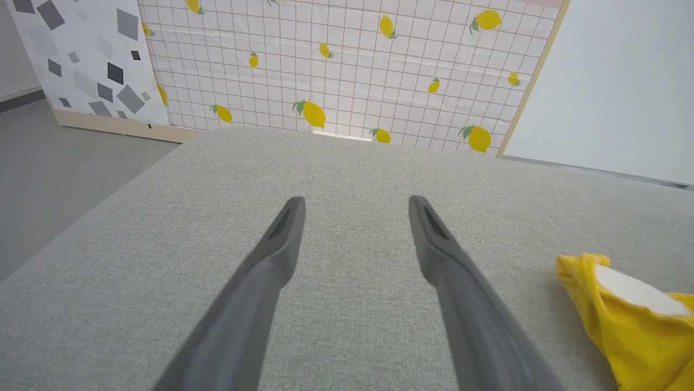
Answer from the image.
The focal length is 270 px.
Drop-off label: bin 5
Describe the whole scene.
Two dark gripper fingers reach over a mostly empty grey surface, with a bright yellow item with a white patch at the lower right. Behind it stand a panel with a grid and lemon pattern, a white panel with grey and black squares, and a plain white board. A grey floor shows on the left.
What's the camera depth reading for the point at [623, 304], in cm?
16.6 cm
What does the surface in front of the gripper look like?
Plain grey, fabric-like surface
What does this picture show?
A gripper's two fingers point over a grey surface with a yellow and white item at the right and a lemon-patterned panel behind.
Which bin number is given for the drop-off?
Bin 5
